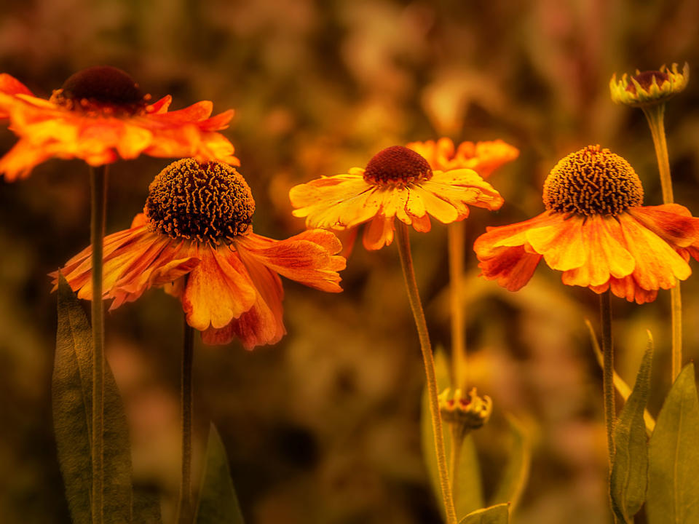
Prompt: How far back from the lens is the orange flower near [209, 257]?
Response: 20.9 centimeters.

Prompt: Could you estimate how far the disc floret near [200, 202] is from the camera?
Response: Approximately 21.3 centimeters.

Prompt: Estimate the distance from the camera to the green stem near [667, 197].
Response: 21.5 centimeters or so.

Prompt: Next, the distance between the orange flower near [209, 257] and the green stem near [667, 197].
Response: It's about 8.5 centimeters.

